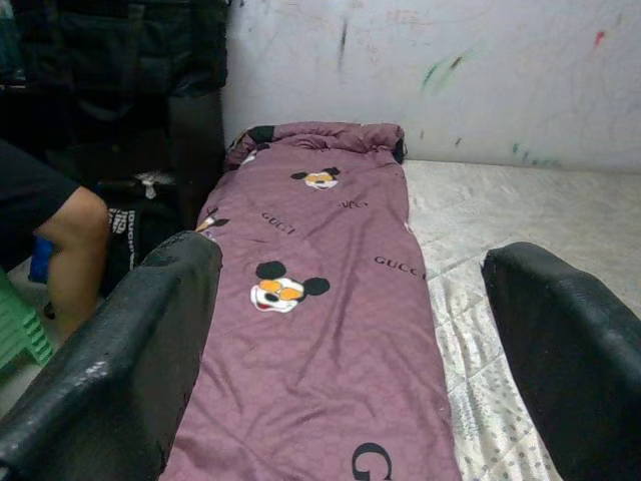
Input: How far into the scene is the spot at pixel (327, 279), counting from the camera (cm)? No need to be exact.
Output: 74 cm
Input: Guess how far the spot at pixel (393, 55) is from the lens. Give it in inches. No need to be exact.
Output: 50 in
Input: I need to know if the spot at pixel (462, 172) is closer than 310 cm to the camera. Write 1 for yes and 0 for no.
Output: 1
